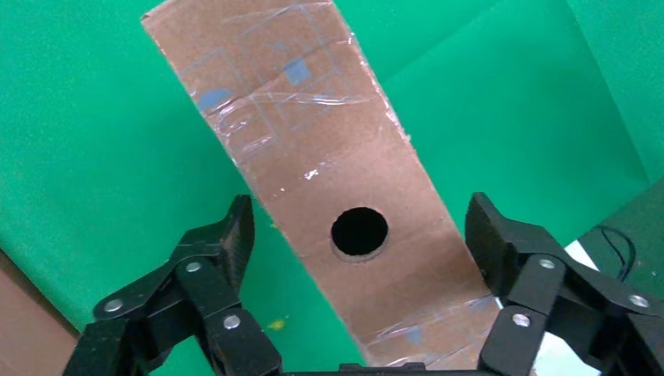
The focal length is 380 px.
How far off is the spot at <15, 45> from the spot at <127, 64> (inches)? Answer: The distance from the spot at <127, 64> to the spot at <15, 45> is 3.3 inches.
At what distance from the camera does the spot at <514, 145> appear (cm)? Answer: From the lens, the spot at <514, 145> is about 40.6 centimetres away.
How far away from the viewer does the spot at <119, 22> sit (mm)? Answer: Relative to the camera, the spot at <119, 22> sits at a depth of 320 millimetres.
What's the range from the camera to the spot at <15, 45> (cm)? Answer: The spot at <15, 45> lies at roughly 30.9 centimetres from the camera.
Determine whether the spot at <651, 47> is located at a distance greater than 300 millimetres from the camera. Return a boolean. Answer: True
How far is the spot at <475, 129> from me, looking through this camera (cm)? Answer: The distance from the camera to the spot at <475, 129> is 39.5 centimetres.
